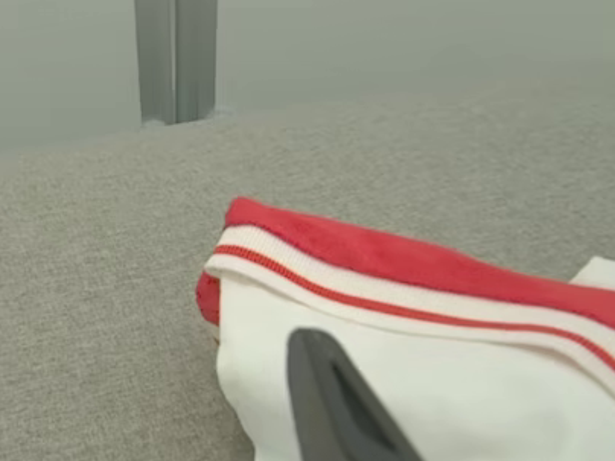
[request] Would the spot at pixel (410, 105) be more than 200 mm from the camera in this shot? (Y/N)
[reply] Y
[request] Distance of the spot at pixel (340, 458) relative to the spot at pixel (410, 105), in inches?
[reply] ~14.4 in
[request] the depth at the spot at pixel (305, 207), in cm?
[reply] It's 31.3 cm away.
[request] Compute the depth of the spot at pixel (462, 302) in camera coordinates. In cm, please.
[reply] Approximately 19.0 cm.
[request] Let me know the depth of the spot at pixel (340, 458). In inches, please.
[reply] Roughly 3.3 in.
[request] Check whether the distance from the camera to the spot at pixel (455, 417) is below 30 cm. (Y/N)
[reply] Y
